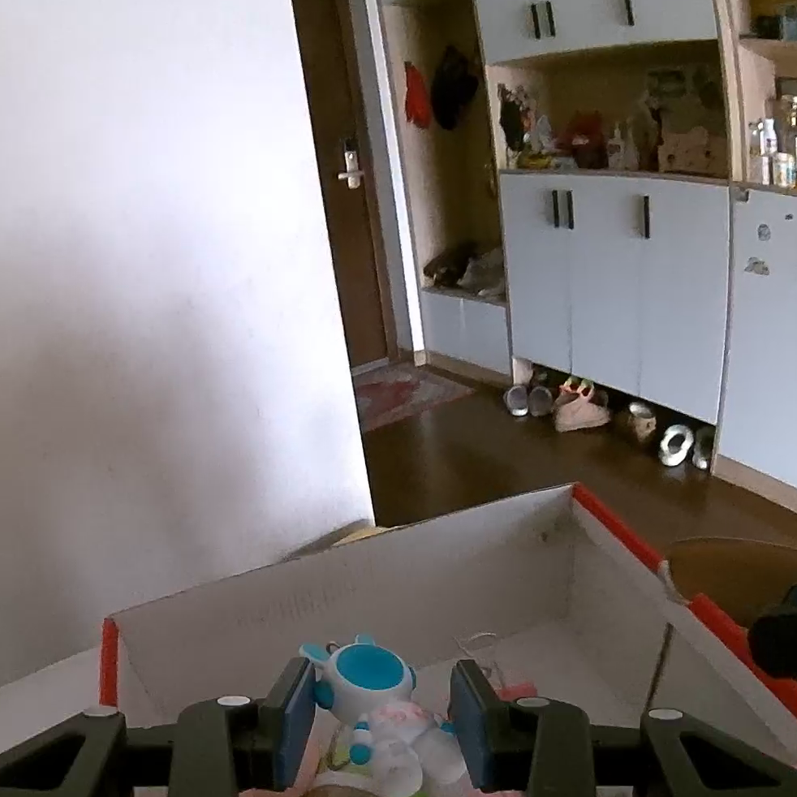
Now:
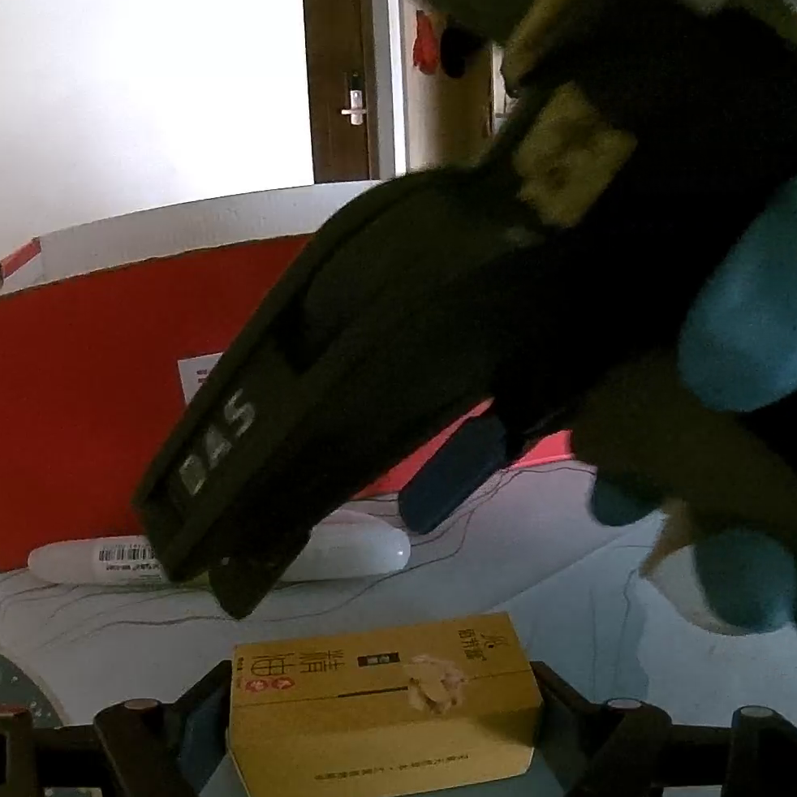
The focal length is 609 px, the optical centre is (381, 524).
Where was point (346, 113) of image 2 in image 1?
[343, 177]
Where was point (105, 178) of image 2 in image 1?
[115, 321]
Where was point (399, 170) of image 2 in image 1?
[403, 232]
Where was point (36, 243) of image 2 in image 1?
[112, 628]
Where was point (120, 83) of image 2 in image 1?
[117, 210]
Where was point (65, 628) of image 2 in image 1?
out of view
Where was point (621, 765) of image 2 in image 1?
on the gripper
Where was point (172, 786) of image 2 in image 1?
on the gripper
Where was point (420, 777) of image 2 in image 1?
out of view
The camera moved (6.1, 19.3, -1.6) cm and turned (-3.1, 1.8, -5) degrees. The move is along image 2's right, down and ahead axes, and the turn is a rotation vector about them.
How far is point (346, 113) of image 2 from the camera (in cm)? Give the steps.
Match in image 1: (343, 177)
Lens distortion: too large to triangulate
Depth by eye ≈ 234.9 cm
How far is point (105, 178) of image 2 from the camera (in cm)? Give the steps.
Match in image 1: (115, 321)
Lens distortion: too large to triangulate
Depth by eye ≈ 86.4 cm
